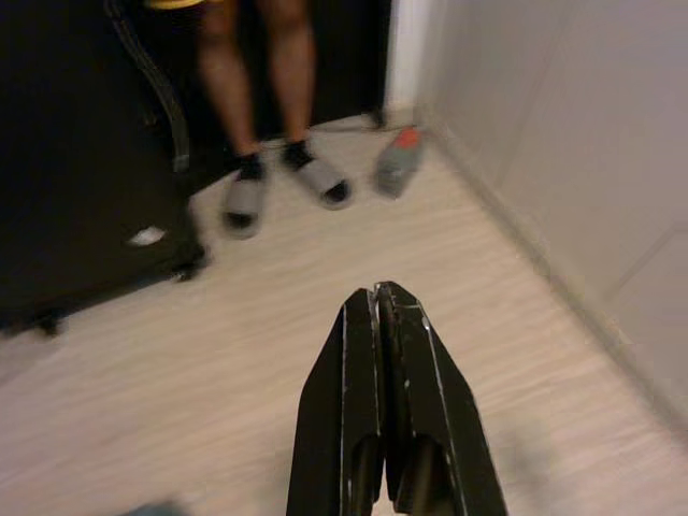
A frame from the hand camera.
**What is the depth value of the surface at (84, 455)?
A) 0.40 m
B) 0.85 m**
B

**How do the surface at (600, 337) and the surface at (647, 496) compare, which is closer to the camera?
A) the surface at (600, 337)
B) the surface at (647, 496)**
B

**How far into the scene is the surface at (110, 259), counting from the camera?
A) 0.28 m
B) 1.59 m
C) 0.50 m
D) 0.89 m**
D

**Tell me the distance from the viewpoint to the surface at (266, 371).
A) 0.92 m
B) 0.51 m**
A

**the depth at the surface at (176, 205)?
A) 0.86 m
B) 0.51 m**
A

